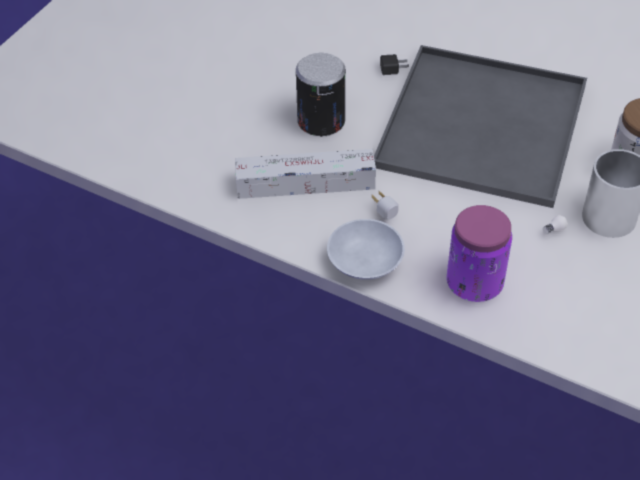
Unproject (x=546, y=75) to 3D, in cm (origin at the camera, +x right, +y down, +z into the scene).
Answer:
(36.1, -26.2, 178.0)

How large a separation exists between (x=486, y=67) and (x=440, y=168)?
245 millimetres

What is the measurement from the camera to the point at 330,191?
162.4 cm

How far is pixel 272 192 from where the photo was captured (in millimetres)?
1616

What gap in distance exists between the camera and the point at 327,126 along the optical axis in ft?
5.525

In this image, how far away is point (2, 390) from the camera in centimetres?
241.5

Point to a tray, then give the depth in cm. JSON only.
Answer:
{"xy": [483, 125], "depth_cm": 171.2}

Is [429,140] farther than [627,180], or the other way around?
[429,140]

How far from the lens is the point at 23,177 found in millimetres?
2837

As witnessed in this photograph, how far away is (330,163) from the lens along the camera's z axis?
160.7cm

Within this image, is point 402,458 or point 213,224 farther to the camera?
point 402,458

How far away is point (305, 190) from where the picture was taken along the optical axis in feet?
5.309

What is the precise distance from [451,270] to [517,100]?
0.401 m

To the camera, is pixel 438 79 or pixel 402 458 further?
pixel 402 458

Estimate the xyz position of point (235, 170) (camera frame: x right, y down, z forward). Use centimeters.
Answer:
(-12.1, -10.0, 160.1)

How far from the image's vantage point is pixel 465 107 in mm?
1739

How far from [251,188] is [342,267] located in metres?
0.191

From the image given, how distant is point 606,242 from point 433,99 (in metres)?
0.370

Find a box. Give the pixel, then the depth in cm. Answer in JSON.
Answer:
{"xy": [305, 173], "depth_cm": 159.4}
